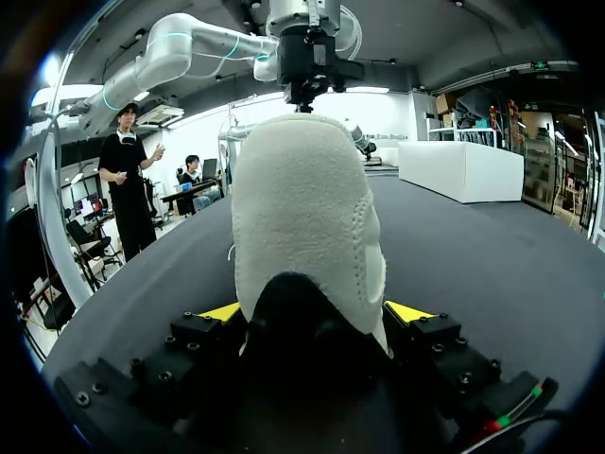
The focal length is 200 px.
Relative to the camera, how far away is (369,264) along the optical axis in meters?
0.079

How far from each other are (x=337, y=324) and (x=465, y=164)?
44.7 cm

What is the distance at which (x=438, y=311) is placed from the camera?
4.69 inches

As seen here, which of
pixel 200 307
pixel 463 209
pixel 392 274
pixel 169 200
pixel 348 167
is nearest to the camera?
pixel 348 167

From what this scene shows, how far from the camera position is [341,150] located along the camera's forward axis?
77 millimetres

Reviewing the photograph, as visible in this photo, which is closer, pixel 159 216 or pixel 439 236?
pixel 439 236

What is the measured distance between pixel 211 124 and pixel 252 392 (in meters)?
5.580

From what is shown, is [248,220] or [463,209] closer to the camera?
[248,220]

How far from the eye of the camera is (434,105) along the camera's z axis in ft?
11.929

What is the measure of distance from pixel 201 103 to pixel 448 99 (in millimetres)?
5966

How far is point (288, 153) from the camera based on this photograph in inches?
2.91

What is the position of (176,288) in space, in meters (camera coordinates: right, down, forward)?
(-0.150, 0.060, 0.168)

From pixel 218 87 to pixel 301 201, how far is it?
5.595 metres

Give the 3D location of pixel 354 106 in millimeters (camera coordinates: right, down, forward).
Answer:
(882, -2973, 3939)

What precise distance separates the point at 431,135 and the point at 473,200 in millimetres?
4815

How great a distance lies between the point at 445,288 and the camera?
13.9cm

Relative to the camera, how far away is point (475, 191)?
0.347 metres

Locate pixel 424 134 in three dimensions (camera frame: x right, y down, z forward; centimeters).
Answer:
(269.5, -243.8, 397.4)

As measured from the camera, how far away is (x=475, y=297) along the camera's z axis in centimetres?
12.0

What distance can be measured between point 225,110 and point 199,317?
5475mm

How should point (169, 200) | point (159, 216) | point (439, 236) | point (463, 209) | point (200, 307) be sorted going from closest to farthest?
point (200, 307), point (439, 236), point (463, 209), point (169, 200), point (159, 216)

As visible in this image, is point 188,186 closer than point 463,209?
No

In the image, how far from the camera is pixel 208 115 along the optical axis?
395.2 centimetres
